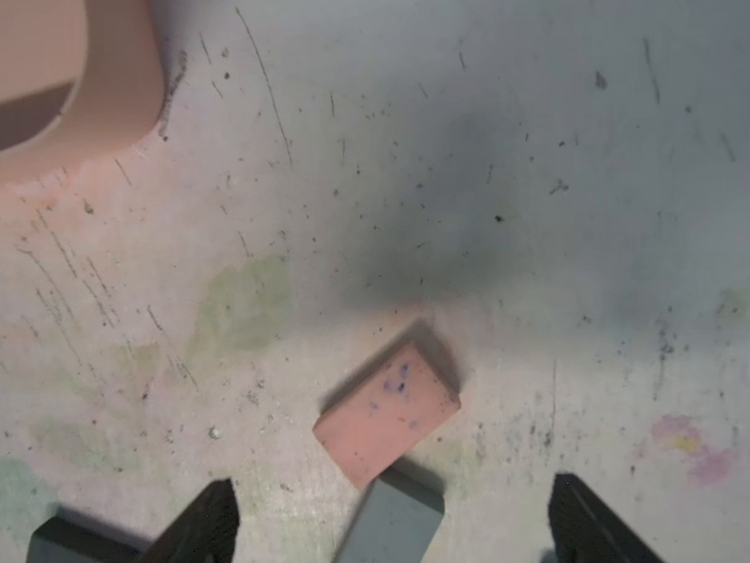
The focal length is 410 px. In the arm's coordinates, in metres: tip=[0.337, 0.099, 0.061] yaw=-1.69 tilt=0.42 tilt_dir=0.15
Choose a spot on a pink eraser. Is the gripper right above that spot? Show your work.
Pink eraser: at (387, 409)
Spot straight below the gripper: (398, 417)
Error right in the image ≈ -0.003 m
Error up in the image ≈ 0.002 m
Image right, in the arm's axes = (cos(yaw), sin(yaw)) = (cos(-1.69), sin(-1.69)) = (-0.119, -0.993)
Image up, in the arm's axes = (-sin(yaw), cos(yaw)) = (0.993, -0.119)
Move = error right * image right + error up * image up = -0.003 * (-0.119, -0.993) + 0.002 * (0.993, -0.119) = (0.002, 0.003) m
Target = tip + move = (0.337, 0.099) + (0.002, 0.003) = (0.339, 0.102) m
Distance to move = sqrt(0.002^2 + 0.003^2) = 0.004 m
Lined up (within 0.02 m)? 0.004 < 0.02, so yes
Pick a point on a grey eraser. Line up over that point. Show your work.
Grey eraser: at (384, 543)
Spot straight below the gripper: (398, 417)
Error right in the image ≈ -0.005 m
Error up in the image ≈ -0.044 m
Image right, in the arm's axes = (cos(yaw), sin(yaw)) = (cos(-1.69), sin(-1.69)) = (-0.119, -0.993)
Image up, in the arm's axes = (-sin(yaw), cos(yaw)) = (0.993, -0.119)
Move = error right * image right + error up * image up = -0.005 * (-0.119, -0.993) + (-0.044) * (0.993, -0.119) = (-0.043, 0.010) m
Target = tip + move = (0.337, 0.099) + (-0.043, 0.010) = (0.294, 0.109) m
Distance to move = sqrt((-0.043)^2 + 0.010^2) = 0.044 m
Lined up before moving (within 0.02 m)? 0.044 >= 0.02, so no
